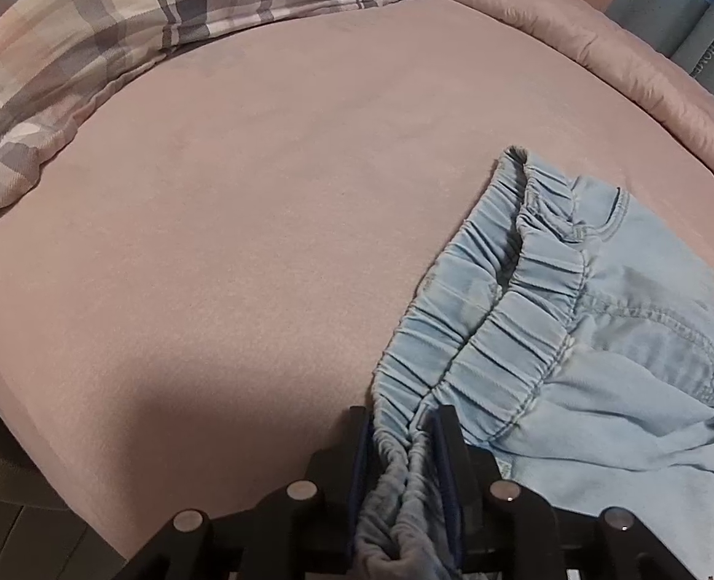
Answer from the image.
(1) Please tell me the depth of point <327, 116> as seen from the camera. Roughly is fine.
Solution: roughly 21 centimeters
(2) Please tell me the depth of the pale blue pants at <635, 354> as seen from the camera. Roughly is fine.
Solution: roughly 12 centimeters
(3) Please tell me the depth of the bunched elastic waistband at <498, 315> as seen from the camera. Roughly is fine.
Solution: roughly 13 centimeters
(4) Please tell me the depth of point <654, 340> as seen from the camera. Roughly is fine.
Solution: roughly 12 centimeters
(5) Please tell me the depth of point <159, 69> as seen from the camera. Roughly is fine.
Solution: roughly 22 centimeters
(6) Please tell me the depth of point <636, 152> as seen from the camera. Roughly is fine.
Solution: roughly 31 centimeters
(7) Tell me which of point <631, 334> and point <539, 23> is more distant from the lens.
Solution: point <539, 23>
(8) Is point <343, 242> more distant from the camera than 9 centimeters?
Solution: yes
